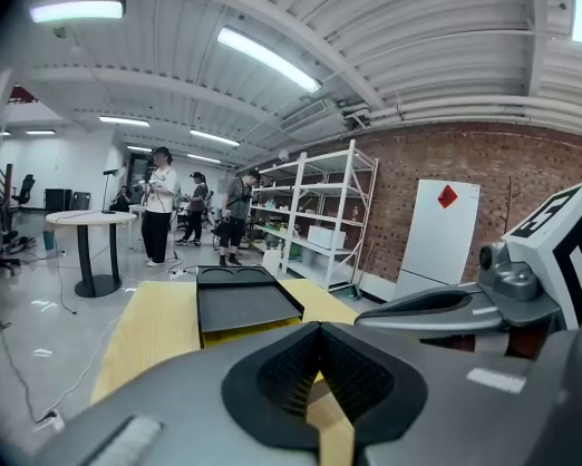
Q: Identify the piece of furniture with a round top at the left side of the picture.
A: It is a round table on a dark pedestal base.
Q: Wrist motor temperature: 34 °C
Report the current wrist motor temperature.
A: The wrist motor temperature is 34 °C.
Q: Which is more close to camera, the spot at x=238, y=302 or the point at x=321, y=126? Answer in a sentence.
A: The spot at x=238, y=302 is closer to the camera.
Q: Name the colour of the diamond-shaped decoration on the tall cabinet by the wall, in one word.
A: Red
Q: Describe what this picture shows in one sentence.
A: A gripper points towards a black, tray-like object on a light wooden table in a large workshop, with several people standing near shelves in the background.
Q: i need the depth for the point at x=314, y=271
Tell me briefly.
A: Close to 5.6 m.
